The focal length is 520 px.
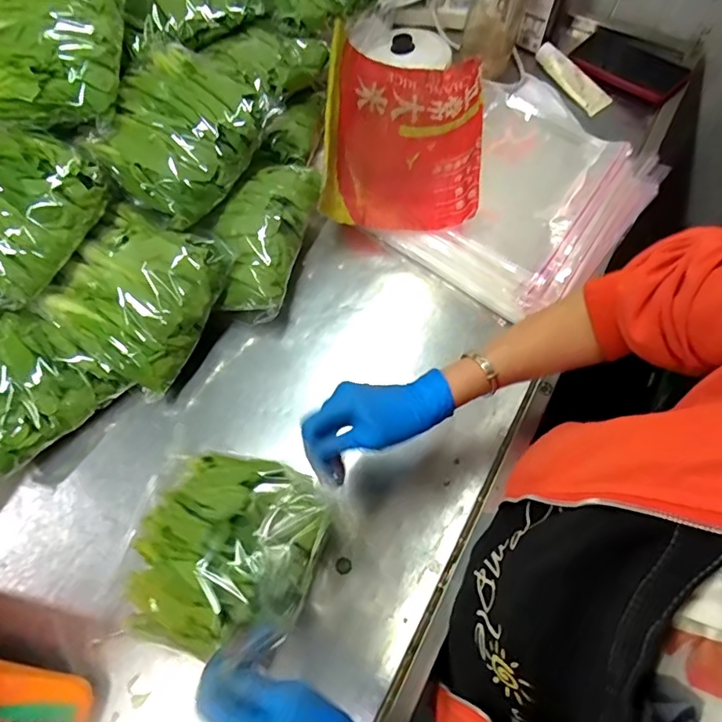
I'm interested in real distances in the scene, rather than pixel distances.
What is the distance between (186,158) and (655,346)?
51.1 centimetres

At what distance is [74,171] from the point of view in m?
0.554

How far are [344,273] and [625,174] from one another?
1.309 ft

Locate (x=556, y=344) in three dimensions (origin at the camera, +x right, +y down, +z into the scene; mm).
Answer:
(173, -14, 458)

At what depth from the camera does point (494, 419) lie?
0.597m

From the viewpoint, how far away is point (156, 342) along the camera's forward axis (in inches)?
22.72

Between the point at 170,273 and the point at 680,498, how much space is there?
0.516 metres

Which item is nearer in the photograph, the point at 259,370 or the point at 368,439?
the point at 368,439

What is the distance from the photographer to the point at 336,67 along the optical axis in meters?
0.667

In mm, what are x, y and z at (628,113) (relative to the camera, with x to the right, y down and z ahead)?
(405, -375, 786)

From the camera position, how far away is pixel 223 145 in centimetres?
59.8

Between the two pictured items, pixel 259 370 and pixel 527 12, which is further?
pixel 527 12

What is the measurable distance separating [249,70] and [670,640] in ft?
2.348

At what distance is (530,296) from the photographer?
64.0 cm

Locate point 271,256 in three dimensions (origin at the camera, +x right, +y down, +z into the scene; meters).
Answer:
(-0.107, -0.124, 0.620)

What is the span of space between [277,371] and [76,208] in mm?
284

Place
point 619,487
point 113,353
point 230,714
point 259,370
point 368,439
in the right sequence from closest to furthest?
point 619,487 → point 230,714 → point 368,439 → point 113,353 → point 259,370

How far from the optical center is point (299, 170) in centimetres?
65.5

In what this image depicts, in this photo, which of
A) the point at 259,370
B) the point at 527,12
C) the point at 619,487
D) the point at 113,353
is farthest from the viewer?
the point at 527,12

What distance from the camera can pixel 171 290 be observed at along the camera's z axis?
0.573 metres

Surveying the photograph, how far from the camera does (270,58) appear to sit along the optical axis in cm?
67.7

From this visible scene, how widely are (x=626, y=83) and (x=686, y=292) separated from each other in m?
0.608
